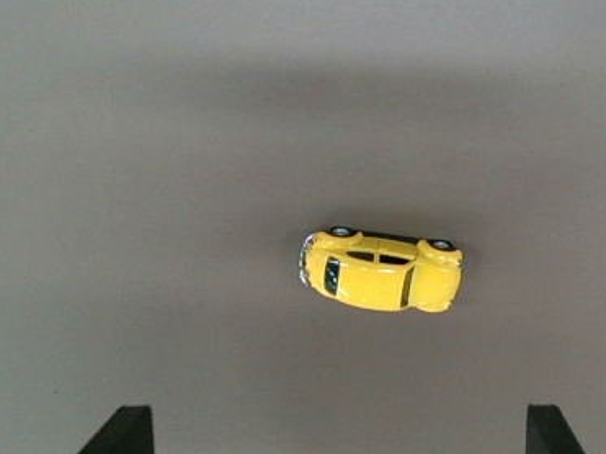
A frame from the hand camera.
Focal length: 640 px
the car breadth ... 0.050 m
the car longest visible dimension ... 0.109 m
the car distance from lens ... 0.407 m
